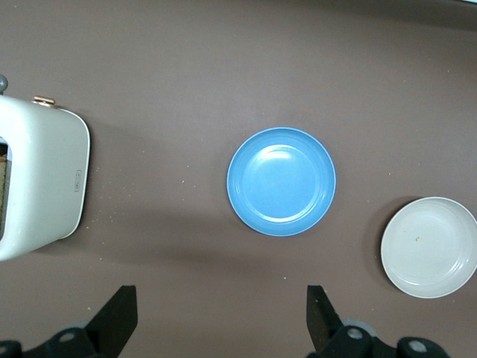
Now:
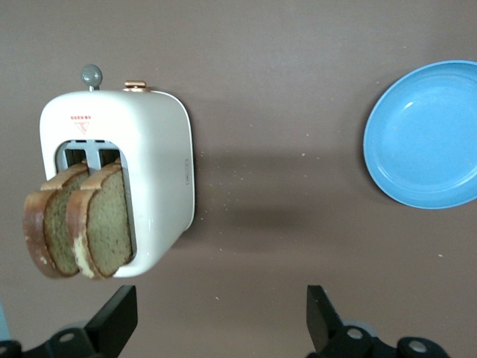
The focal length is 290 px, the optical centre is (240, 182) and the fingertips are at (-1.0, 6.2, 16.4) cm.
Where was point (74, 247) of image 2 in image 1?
out of view
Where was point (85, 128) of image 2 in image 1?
out of view
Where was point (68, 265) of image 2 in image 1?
out of view
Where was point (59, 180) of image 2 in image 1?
out of view
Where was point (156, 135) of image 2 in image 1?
[47, 141]
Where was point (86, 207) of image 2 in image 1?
out of view
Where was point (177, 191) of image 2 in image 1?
[62, 194]
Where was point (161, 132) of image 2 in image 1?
[54, 140]
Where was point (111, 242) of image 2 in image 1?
out of view
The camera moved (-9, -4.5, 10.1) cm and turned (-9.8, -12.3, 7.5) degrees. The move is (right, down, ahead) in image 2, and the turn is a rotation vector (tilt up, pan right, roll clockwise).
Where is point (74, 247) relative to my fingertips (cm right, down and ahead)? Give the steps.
Same point in image 1: out of view, so can't triangulate
Depth by eye ~ 25.8 cm
Right of the camera ~ -14.9 cm
Down from the camera ~ 5.9 cm
Offset = (right, down, depth) - fingertips = (-14.9, 5.9, 25.8) - (-1.0, 6.2, 16.4) = (-13.9, -0.3, 9.4) cm
If I closed now, would that point be between the fingertips? no
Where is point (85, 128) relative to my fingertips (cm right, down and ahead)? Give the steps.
Same point in image 1: out of view, so can't triangulate
Depth by eye ~ 30.4 cm
Right of the camera ~ -16.5 cm
Down from the camera ~ -5.7 cm
Offset = (right, down, depth) - fingertips = (-16.5, -5.7, 30.4) - (-1.0, 6.2, 16.4) = (-15.5, -11.9, 14.0) cm
If I closed now, would that point be between the fingertips? no
